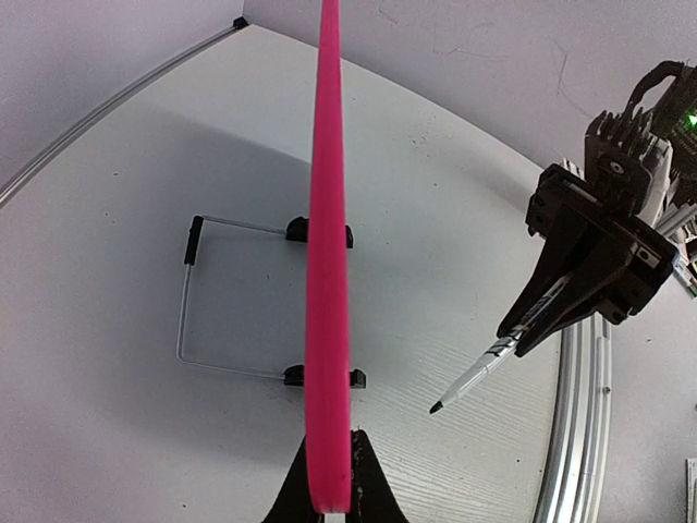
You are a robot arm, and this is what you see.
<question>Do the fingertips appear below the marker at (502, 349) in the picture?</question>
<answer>yes</answer>
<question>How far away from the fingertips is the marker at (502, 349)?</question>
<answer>11.9 centimetres</answer>
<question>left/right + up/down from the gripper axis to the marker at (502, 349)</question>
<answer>right: 8.5 centimetres, then down: 3.3 centimetres</answer>
